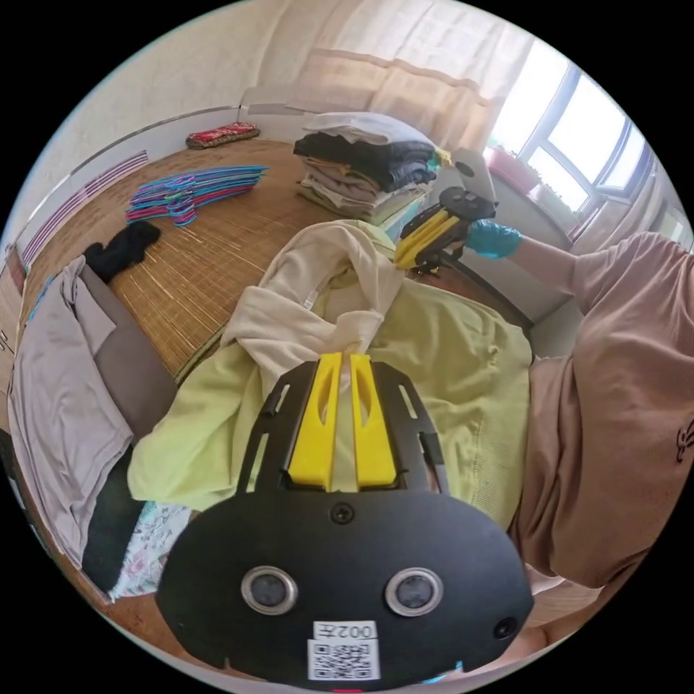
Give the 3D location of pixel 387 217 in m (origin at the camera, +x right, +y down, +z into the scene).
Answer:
(0.151, -0.550, 0.718)

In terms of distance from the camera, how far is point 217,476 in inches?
7.53

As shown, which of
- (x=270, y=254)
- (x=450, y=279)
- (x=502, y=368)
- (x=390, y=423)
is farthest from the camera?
(x=450, y=279)

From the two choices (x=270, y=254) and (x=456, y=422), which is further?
(x=270, y=254)

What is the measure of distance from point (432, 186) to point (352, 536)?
1873 mm

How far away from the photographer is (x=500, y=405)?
258 mm

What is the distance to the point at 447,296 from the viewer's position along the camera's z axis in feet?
1.13

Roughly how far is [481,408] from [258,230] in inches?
25.06

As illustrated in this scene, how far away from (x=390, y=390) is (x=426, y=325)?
0.838 feet

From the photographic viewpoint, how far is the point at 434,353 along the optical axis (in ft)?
1.00

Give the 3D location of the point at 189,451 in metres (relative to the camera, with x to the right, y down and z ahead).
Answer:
(-0.191, 0.116, 0.179)

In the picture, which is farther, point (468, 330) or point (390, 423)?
point (468, 330)

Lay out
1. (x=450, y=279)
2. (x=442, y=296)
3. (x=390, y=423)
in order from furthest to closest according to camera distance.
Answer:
1. (x=450, y=279)
2. (x=442, y=296)
3. (x=390, y=423)

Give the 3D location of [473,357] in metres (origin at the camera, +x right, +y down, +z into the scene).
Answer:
(0.201, 0.007, 0.298)

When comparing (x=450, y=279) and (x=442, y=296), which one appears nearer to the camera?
(x=442, y=296)

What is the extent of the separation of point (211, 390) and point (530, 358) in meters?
0.53

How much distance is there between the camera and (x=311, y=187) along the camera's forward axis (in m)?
0.58

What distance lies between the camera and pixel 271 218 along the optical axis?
1.649 feet

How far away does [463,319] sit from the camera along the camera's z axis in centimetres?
32.0

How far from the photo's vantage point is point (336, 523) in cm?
4.3

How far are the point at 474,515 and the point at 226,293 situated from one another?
17.32 inches

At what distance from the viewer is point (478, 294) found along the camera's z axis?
1680 millimetres

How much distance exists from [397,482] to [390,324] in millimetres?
288
